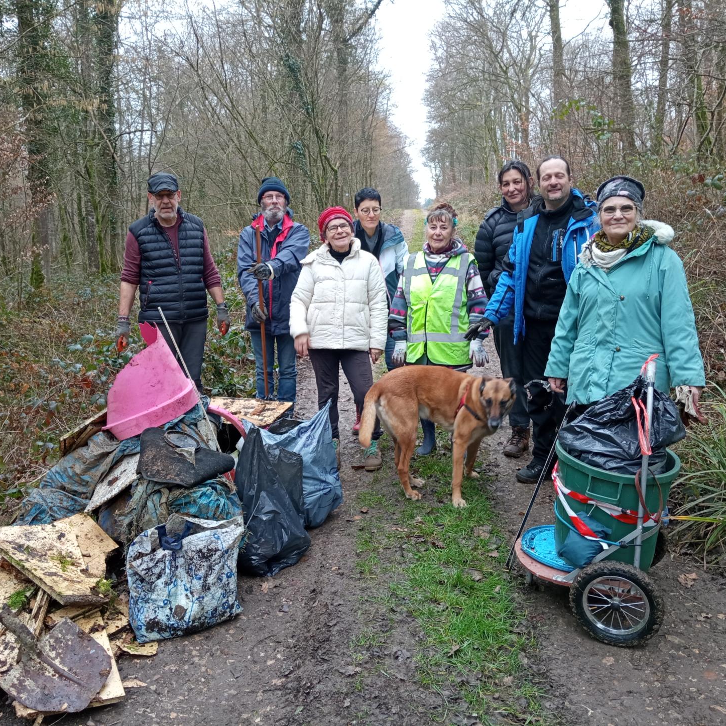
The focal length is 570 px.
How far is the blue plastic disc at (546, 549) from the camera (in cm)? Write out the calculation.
Opposite edges: (545, 524), (567, 572)
Actual size ≈ 30.0 cm
Size in pixels = √((567 − 545)² + (572 − 524)²) = 53 px
Distance from the camera = focal length × actual size / size in pixels = 570 × 30.0 / 53 = 322.6 cm
